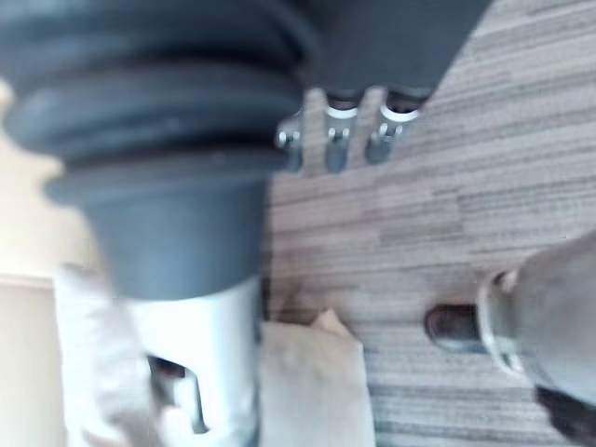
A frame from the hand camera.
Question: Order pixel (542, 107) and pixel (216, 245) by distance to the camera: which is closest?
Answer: pixel (216, 245)

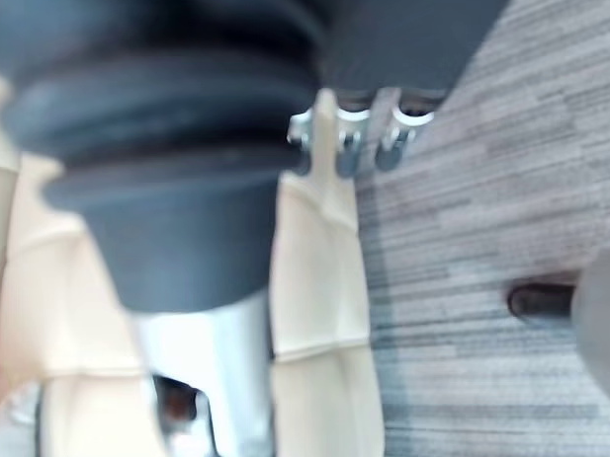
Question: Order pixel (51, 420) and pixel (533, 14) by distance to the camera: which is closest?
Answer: pixel (51, 420)

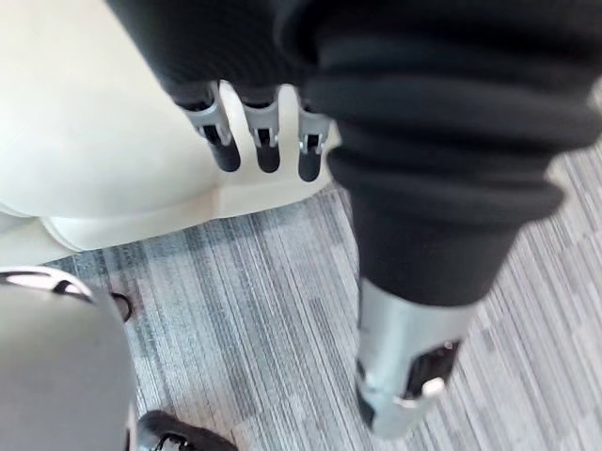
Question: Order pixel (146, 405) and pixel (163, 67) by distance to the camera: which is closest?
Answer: pixel (163, 67)

